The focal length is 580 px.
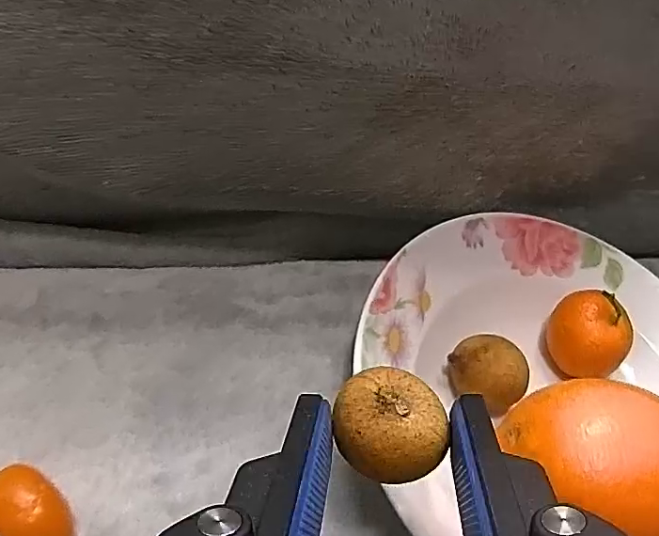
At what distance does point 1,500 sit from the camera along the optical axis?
0.131 meters

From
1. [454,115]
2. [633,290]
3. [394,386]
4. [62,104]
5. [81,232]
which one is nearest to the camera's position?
[394,386]

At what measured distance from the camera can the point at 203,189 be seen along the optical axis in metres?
0.199

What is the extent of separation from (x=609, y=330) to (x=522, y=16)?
12.6 centimetres

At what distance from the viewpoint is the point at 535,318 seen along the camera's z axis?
0.769ft

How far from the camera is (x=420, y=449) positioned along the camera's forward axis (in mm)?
117

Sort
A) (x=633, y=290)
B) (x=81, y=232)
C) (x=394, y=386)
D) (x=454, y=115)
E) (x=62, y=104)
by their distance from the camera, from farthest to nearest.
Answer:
(x=633, y=290) > (x=81, y=232) > (x=454, y=115) > (x=62, y=104) > (x=394, y=386)

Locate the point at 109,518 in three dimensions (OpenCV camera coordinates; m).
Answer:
(-0.067, 0.074, 0.152)

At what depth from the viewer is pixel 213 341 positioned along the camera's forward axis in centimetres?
20.3

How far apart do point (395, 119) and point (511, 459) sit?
0.401ft

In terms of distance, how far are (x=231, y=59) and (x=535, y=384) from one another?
0.165m

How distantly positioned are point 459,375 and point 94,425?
0.126m

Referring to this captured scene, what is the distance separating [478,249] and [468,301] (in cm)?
2.3

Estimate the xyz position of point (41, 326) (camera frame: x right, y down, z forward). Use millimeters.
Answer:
(-102, 21, 186)

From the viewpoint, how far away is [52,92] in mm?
153

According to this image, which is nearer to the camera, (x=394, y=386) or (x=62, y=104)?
(x=394, y=386)

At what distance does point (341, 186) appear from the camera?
0.207m

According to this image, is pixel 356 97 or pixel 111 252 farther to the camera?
pixel 111 252

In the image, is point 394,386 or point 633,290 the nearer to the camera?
point 394,386

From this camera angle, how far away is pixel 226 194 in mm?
203

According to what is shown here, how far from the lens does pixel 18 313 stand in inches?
7.35

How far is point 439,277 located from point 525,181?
57 millimetres

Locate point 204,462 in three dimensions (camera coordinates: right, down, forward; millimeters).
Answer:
(-40, 61, 172)
